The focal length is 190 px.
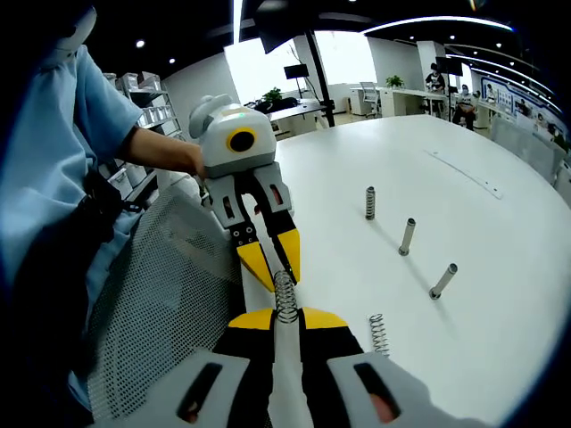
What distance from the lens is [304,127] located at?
267.3 cm

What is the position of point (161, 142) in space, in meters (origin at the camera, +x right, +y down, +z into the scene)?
(-0.218, -0.135, 0.249)

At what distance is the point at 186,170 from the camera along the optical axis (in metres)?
0.263

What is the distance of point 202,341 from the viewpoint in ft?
0.559

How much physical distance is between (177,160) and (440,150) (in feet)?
2.319

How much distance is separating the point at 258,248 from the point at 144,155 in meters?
0.289

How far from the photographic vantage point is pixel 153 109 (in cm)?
168.0

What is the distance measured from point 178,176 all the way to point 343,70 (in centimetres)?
480.8

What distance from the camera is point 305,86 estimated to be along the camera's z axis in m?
3.602

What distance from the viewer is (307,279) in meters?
0.242

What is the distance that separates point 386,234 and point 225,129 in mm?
258

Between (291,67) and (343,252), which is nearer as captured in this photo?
(343,252)

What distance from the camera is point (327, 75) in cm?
353.4

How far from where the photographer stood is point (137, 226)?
0.643 ft

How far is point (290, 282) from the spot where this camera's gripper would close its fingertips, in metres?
0.027

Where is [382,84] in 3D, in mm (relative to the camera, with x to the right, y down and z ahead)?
(2518, -3696, 3618)

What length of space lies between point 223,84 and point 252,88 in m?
0.710

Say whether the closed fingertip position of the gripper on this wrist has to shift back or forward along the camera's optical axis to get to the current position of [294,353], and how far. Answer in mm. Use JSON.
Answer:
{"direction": "forward", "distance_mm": 43}

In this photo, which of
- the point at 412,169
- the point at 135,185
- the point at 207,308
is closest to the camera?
the point at 207,308

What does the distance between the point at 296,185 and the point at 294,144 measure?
0.323 meters

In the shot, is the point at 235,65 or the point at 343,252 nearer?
the point at 343,252

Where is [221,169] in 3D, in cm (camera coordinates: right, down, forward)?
(-6.7, -5.1, 17.6)

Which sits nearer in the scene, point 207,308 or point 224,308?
point 207,308

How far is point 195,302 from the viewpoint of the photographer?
209 mm

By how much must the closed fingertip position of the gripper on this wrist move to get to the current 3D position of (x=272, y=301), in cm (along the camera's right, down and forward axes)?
(-2.5, 4.3, 10.1)

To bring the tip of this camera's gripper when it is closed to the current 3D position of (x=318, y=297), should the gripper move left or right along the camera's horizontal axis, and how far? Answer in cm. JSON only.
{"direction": "right", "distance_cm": 3.3}

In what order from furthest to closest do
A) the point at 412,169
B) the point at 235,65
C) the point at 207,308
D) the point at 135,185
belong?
the point at 235,65 > the point at 135,185 > the point at 412,169 > the point at 207,308
